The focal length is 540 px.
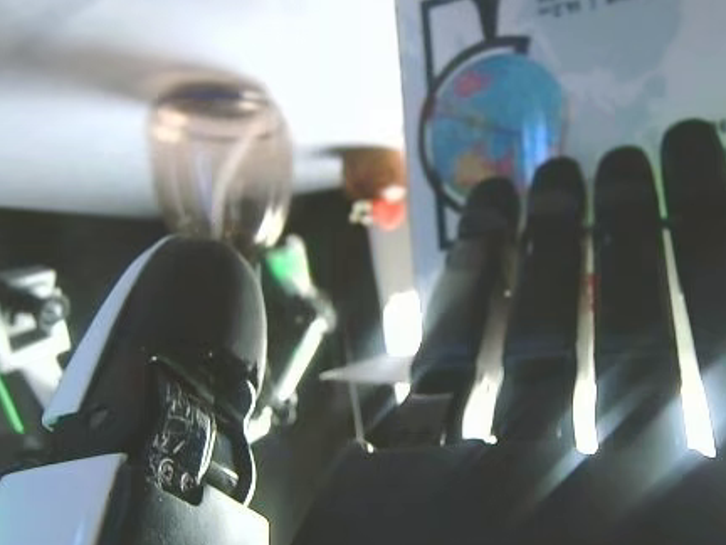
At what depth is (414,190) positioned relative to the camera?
212 millimetres

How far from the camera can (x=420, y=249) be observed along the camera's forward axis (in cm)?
20.9

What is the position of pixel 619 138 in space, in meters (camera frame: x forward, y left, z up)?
(0.176, -0.086, 0.046)

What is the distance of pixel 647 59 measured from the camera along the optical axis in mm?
172

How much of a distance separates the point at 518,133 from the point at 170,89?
0.763 feet

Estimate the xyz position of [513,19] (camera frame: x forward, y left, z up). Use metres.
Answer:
(0.194, -0.054, 0.091)

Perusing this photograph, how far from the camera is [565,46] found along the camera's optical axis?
0.185 meters

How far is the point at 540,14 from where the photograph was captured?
7.46 inches

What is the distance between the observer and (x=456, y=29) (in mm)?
205

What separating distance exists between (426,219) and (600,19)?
9.2cm

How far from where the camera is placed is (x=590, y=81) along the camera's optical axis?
181 mm

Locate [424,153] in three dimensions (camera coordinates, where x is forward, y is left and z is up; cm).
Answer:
(21.0, -2.4, 4.5)

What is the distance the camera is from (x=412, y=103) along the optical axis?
213mm

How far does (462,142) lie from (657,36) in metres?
0.074

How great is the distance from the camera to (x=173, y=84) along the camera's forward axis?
345 millimetres
